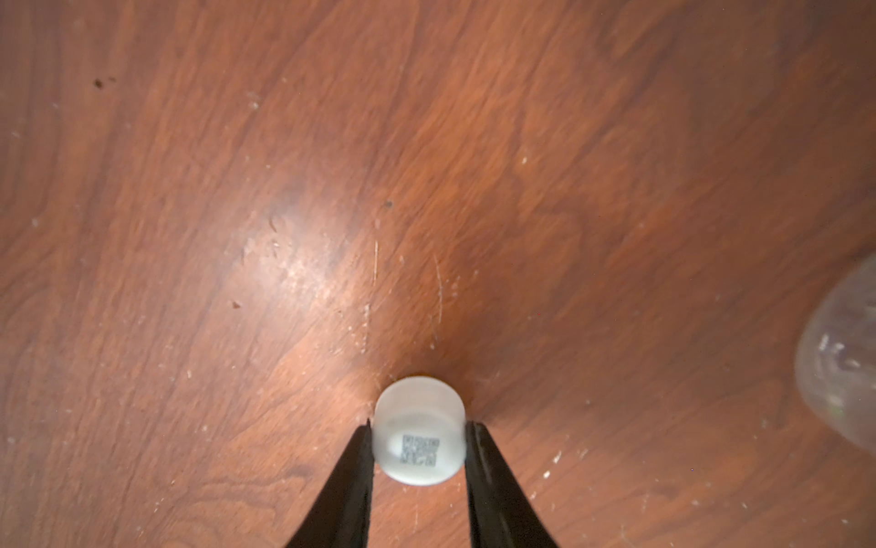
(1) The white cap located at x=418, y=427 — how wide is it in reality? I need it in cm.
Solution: The width of the white cap located at x=418, y=427 is 2.6 cm.
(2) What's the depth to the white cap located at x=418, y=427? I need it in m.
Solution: The estimated depth of the white cap located at x=418, y=427 from the camera is 0.085 m.
